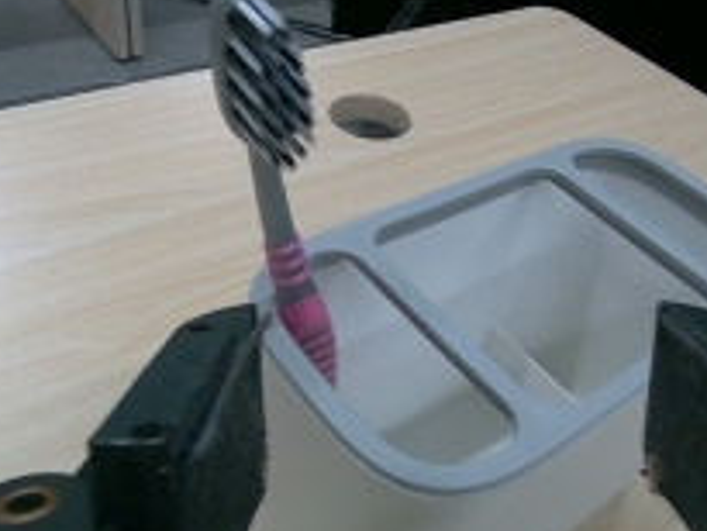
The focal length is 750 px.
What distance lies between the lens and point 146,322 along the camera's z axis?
31.1 cm

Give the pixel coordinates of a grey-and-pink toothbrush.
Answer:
(274,181)

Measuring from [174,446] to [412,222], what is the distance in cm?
13.8

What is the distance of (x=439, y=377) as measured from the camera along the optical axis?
267 millimetres

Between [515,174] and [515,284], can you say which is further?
[515,284]

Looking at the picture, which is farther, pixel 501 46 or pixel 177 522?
pixel 501 46

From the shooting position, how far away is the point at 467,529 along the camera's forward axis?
0.155 meters

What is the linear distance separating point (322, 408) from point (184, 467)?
0.078 m

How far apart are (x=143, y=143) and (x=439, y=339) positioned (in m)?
0.277

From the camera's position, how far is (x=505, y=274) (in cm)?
25.7

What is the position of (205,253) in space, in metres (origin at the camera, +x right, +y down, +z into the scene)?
(-0.067, -0.005, 0.346)

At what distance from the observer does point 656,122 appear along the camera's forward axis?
1.615 ft

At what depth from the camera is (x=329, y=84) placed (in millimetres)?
472

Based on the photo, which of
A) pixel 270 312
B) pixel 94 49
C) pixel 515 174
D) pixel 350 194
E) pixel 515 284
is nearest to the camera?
pixel 270 312

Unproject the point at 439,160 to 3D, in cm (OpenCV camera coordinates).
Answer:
(4.9, -5.9, 42.7)

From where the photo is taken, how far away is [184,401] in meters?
0.077

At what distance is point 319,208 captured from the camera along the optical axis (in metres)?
0.381

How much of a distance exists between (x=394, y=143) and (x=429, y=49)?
12.3cm
